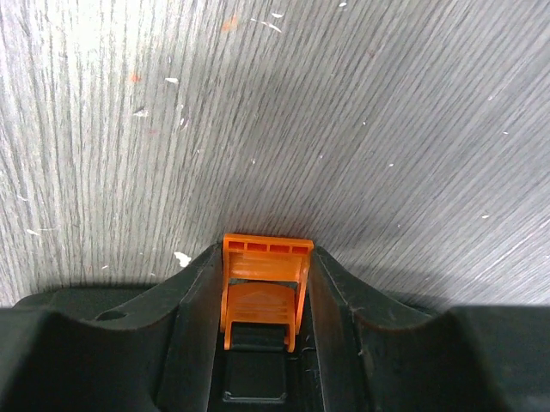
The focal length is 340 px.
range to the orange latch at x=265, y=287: 15.0 cm.
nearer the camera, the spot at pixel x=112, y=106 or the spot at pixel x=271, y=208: The spot at pixel x=112, y=106.
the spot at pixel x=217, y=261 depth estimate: 12.1 cm.
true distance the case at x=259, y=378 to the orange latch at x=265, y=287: 3.6 cm.
